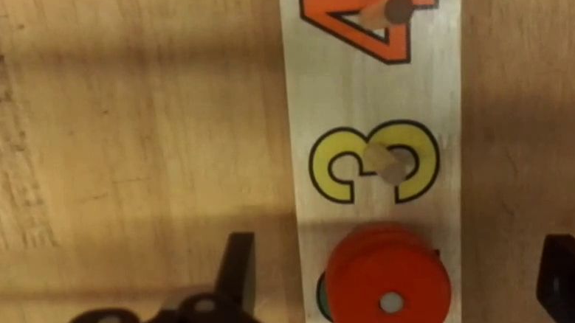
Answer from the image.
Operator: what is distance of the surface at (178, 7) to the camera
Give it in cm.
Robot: Close to 17.3 centimeters.
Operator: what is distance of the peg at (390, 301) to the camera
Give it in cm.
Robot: Close to 16.7 centimeters.
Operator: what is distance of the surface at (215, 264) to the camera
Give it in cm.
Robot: Close to 19.2 centimeters.
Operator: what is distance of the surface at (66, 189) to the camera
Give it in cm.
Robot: Close to 18.7 centimeters.
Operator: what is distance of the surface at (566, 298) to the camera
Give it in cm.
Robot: Close to 14.3 centimeters.
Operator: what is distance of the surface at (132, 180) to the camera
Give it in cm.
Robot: Close to 18.6 centimeters.
